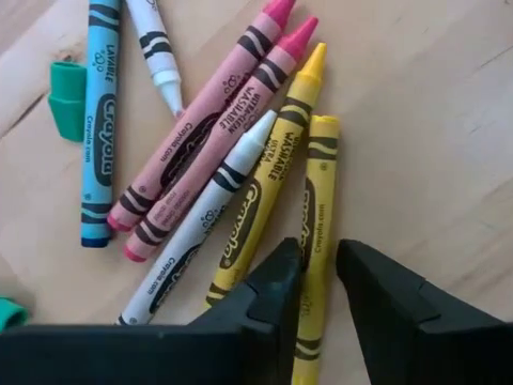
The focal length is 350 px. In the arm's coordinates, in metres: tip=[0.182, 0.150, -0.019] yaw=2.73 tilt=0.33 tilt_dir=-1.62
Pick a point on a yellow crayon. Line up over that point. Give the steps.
Yellow crayon: at (314, 241)
Going straight down, the gripper lands at: (327, 255)
Offset right in the picture ≈ -0.003 m
Offset up in the picture ≈ 0.007 m
Picture right, in the arm's axes = (cos(yaw), sin(yaw)) = (cos(2.73), sin(2.73)) = (-0.916, 0.400)
Picture up, in the arm's axes = (-sin(yaw), cos(yaw)) = (-0.400, -0.916)
Move = offset right × picture right + offset up × picture up = -0.003 × (-0.916, 0.400) + 0.007 × (-0.400, -0.916) = (0.000, -0.008) m
New position = tip + move = (0.182, 0.150) + (0.000, -0.008) = (0.182, 0.142) m
Length of the move = √(0.000² + (-0.008)²) = 0.008 m
Lined up before moving (within 0.02 m)? 0.008 < 0.02, so yes
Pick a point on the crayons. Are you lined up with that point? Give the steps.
Crayons: at (207, 170)
Going straight down, the gripper lands at: (327, 255)
Offset right in the picture ≈ -0.035 m
Offset up in the picture ≈ 0.027 m
Picture right, in the arm's axes = (cos(yaw), sin(yaw)) = (cos(2.73), sin(2.73)) = (-0.916, 0.400)
Picture up, in the arm's axes = (-sin(yaw), cos(yaw)) = (-0.400, -0.916)
Move = offset right × picture right + offset up × picture up = -0.035 × (-0.916, 0.400) + 0.027 × (-0.400, -0.916) = (0.021, -0.039) m
New position = tip + move = (0.182, 0.150) + (0.021, -0.039) = (0.203, 0.111) m
Length of the move = √(0.021² + (-0.039)²) = 0.044 m
Lined up (within 0.02 m)? 0.044 ≥ 0.02, so no
